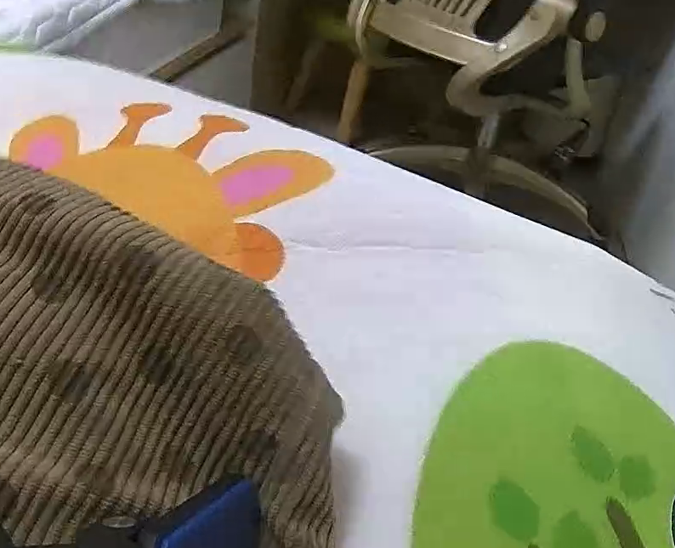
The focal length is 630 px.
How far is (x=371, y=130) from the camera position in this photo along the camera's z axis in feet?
5.167

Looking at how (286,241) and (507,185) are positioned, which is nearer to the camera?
(286,241)

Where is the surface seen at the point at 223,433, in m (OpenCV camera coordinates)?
(-0.026, 0.035, 0.138)

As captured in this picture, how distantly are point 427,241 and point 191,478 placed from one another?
0.534 feet

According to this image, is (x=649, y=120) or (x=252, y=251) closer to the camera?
(x=252, y=251)

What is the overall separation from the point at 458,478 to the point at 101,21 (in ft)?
2.560

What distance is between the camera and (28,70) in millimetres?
387

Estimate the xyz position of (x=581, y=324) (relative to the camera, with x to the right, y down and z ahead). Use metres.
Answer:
(0.096, 0.019, 0.236)

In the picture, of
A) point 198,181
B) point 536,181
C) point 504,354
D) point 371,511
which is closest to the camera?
point 371,511

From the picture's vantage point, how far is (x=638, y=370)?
21.7 centimetres

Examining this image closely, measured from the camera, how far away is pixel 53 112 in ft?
1.107

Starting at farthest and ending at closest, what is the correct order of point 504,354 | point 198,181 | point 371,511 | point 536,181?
point 536,181
point 198,181
point 504,354
point 371,511

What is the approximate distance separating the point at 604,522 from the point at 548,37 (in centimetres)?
92.2

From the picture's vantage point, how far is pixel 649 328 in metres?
0.242

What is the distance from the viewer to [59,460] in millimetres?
128

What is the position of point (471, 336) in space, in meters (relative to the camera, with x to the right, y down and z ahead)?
(0.048, 0.022, 0.223)

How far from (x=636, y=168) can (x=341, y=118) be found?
719 millimetres

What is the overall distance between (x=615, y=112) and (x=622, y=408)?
1520 mm

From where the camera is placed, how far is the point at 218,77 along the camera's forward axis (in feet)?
4.046

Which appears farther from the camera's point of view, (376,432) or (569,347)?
(569,347)

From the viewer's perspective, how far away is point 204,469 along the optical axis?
13.3cm

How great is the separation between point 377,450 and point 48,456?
0.094 m

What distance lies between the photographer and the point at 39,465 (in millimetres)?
125
